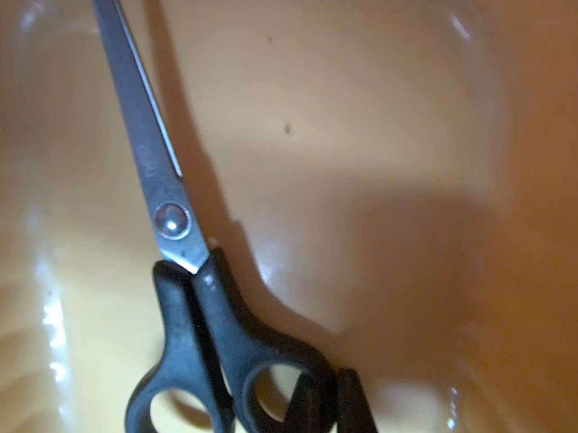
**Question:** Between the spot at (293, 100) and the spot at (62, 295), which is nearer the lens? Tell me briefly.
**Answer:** Closer: the spot at (293, 100)

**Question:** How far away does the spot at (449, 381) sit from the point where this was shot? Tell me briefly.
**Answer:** 9.2 cm.

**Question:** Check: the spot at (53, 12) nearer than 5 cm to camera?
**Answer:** No.

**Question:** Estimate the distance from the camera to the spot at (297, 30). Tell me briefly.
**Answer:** Somewhere near 8.2 cm.

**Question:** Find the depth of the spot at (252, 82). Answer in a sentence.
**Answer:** I'd say 8.7 cm.

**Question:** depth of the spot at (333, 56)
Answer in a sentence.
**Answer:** The camera is 8.0 cm from the spot at (333, 56).

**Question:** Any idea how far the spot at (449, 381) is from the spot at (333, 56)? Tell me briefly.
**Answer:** 9.9 cm

